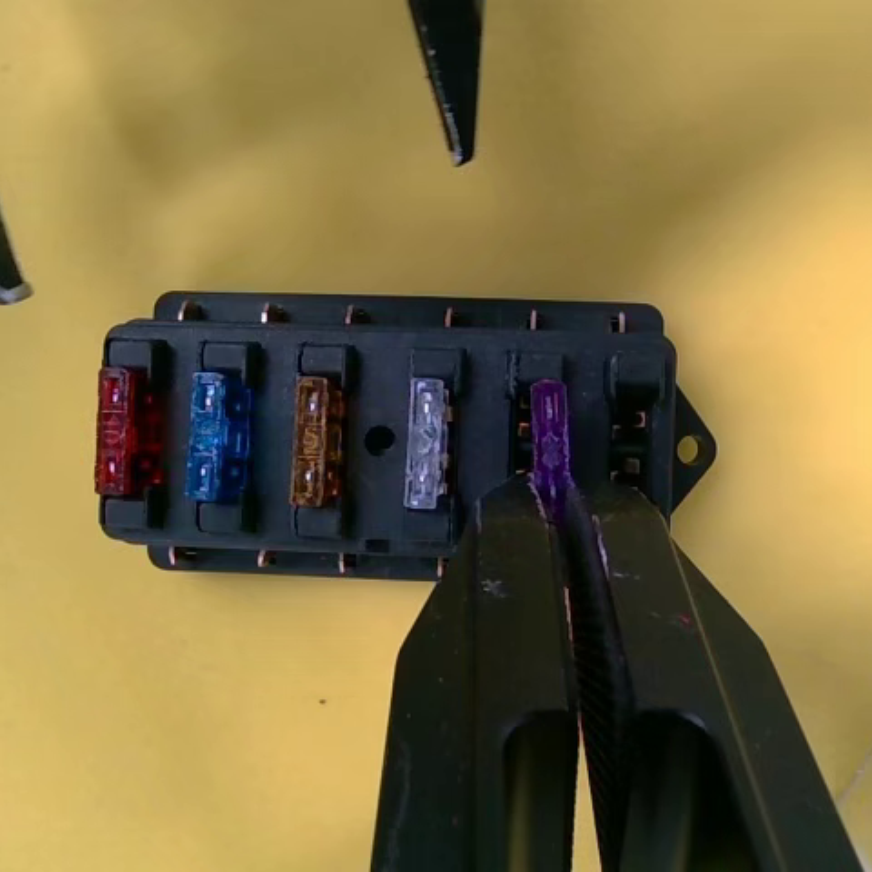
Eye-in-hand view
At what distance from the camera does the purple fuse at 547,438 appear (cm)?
10.6 cm.
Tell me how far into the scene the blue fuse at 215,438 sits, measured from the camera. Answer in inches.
4.6 in.
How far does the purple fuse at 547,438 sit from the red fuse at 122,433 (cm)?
7.1 cm.
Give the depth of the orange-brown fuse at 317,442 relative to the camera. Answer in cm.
11.8 cm.
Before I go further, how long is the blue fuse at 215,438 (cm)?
2.2 cm.
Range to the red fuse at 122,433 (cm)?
11.8 cm.
